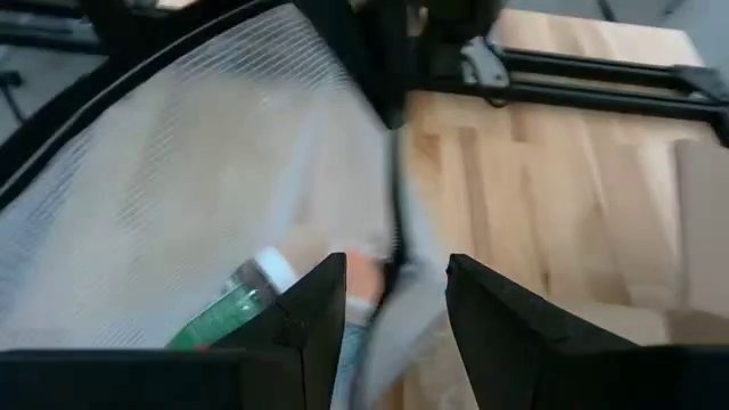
Query: how far the point at (666, 114) from the point at (23, 303)
In cm, please. Return JSON.
Result: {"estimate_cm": 71}
Query: Is it the point at (586, 228) or the point at (666, 114) that's farther from the camera? Return JSON.
Result: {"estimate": "point at (666, 114)"}
Query: Distance from the point at (620, 167) to the point at (586, 228)? In cm, please. Return JSON.
Result: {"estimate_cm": 10}
Query: Range to the point at (341, 198)? In cm, please. Return JSON.
Result: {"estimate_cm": 37}
Query: is the point at (620, 167) nearer to camera compared to the point at (23, 303)
Return JSON.
Result: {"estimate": false}
